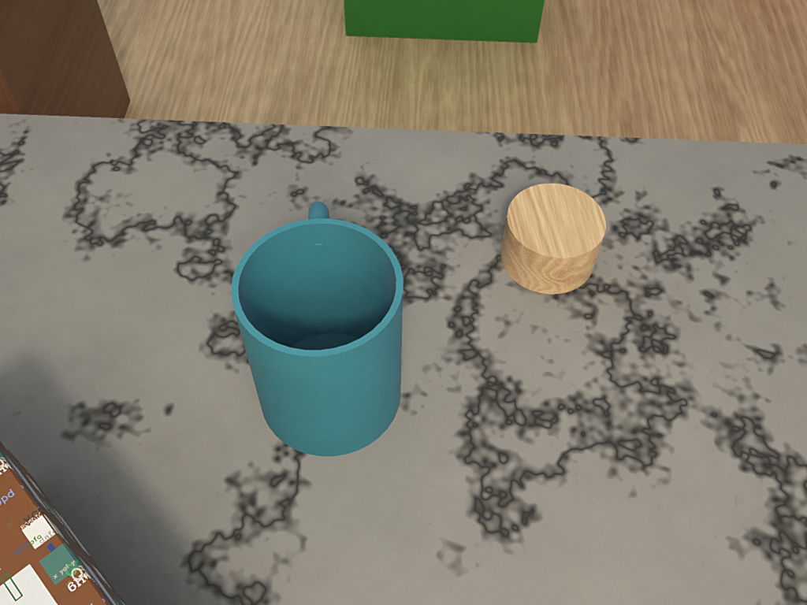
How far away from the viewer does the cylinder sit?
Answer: It's roughly 0.453 m from the lens.
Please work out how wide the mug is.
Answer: 0.070 m, roughly.
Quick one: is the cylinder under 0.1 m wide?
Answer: Yes
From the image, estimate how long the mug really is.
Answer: close to 0.119 m
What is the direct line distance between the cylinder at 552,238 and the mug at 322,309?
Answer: ~0.133 m
